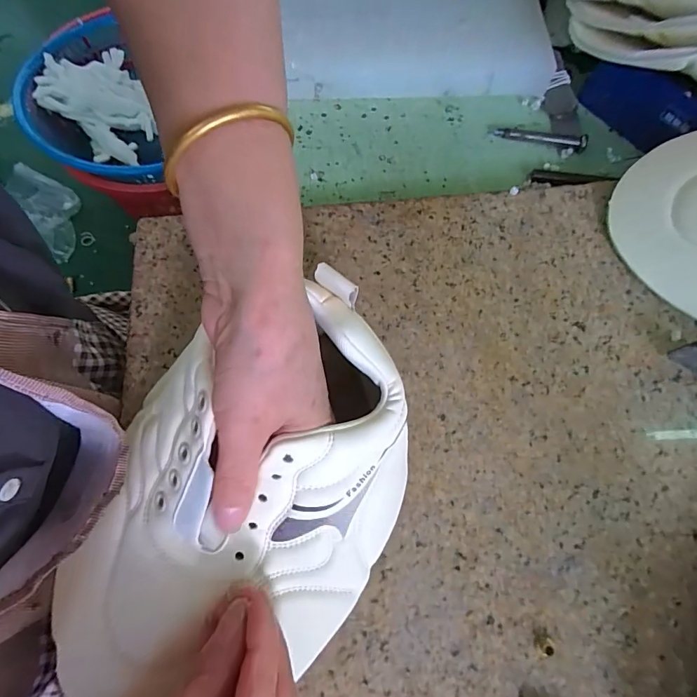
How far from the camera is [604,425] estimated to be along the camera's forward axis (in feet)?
0.863

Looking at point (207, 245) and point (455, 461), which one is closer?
point (207, 245)

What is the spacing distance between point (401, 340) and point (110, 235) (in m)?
1.158

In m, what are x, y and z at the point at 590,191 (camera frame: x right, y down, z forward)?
(0.185, -0.120, 0.324)

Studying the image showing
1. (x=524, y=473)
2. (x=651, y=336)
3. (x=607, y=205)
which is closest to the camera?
(x=524, y=473)

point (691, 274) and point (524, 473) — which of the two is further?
point (691, 274)

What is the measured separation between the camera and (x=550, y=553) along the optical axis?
23.9cm

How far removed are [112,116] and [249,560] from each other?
1.101m

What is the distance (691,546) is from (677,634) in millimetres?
47

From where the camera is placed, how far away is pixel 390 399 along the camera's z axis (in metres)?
0.208

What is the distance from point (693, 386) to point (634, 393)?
0.038 m

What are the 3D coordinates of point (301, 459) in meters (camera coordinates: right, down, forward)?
(-0.021, 0.050, 0.191)

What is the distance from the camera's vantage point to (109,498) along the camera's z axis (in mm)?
223

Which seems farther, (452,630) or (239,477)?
(452,630)

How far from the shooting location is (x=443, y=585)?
0.766ft

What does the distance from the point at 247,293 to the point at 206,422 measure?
2.58 inches

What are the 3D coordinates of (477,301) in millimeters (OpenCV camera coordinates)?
(89, -33, 294)

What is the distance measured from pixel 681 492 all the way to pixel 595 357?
0.090 metres

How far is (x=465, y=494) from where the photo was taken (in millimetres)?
250

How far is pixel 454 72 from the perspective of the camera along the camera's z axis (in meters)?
0.377

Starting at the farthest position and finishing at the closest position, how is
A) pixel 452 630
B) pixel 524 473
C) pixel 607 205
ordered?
1. pixel 607 205
2. pixel 524 473
3. pixel 452 630

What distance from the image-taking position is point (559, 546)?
240 millimetres

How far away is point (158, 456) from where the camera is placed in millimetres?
219
